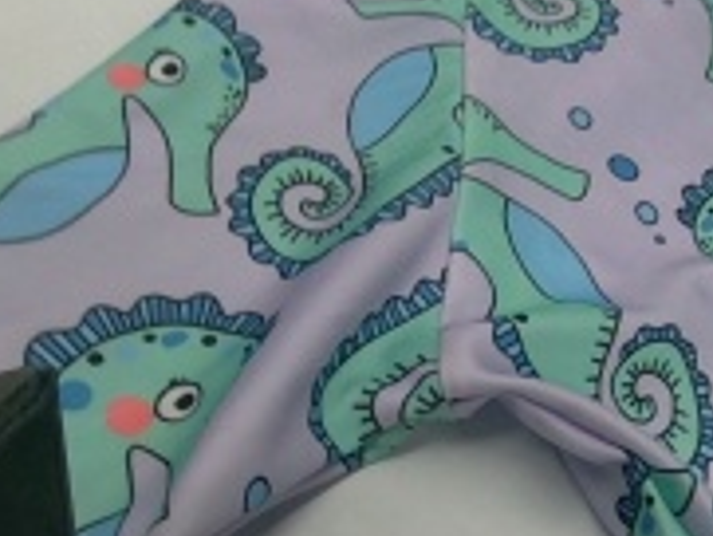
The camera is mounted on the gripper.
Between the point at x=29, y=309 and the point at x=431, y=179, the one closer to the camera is the point at x=29, y=309.
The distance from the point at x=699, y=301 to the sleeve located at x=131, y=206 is 128 mm.
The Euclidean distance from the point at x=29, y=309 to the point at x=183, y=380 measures 33 mm.
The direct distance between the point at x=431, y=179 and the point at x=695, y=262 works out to 67 mm.
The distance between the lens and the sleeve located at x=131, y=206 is 183 mm.
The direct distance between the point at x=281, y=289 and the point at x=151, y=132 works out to 51 mm.
